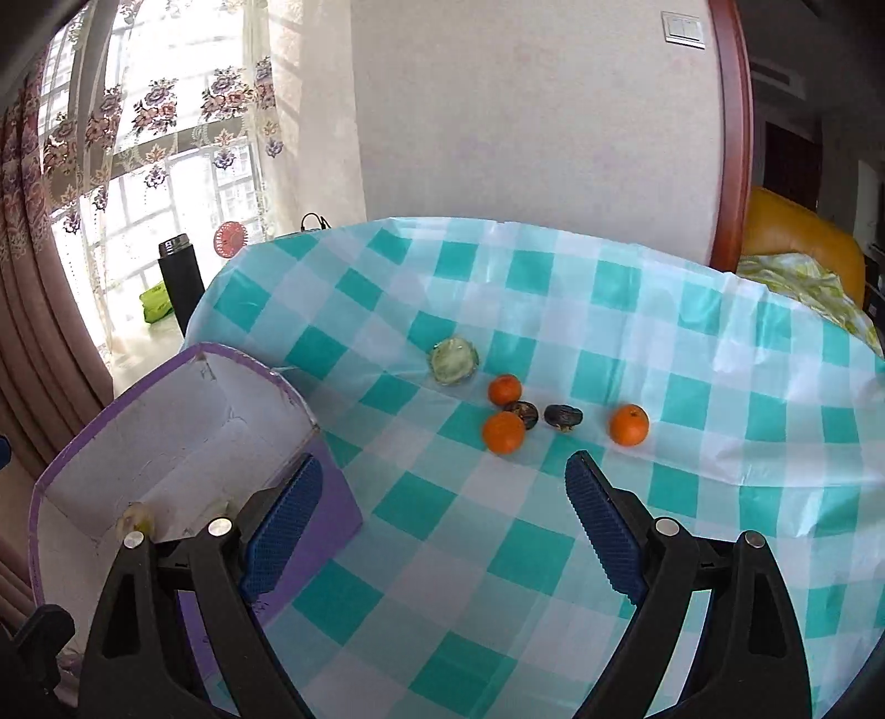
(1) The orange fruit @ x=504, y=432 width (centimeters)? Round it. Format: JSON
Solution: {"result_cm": 4}
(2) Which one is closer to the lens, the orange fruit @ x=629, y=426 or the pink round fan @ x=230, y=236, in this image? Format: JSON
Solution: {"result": "orange fruit"}
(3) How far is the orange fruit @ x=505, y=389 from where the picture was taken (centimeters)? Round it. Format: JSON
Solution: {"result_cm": 37}
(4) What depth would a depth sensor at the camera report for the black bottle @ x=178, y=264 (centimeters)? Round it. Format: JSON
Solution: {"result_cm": 38}
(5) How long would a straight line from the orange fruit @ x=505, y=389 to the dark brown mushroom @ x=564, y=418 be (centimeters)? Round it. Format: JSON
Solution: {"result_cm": 7}
